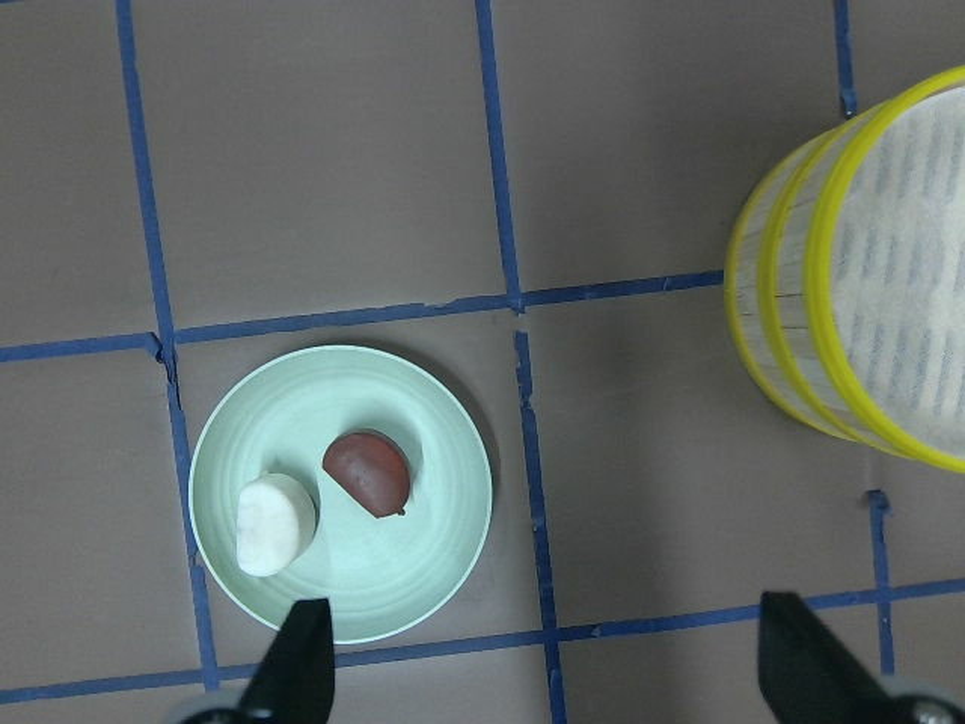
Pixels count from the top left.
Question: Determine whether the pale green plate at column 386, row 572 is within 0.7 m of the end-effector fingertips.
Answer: Yes

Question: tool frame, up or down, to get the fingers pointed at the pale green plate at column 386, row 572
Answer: Down

